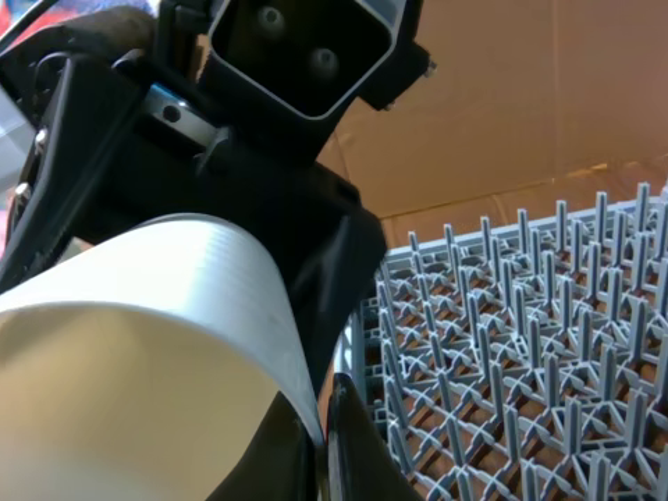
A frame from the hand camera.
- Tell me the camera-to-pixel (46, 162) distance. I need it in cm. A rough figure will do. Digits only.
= 11
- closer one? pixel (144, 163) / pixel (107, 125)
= pixel (107, 125)
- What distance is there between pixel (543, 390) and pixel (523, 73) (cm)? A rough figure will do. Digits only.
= 53
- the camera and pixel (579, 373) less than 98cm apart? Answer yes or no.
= yes
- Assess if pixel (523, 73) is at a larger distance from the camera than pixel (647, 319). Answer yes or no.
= yes
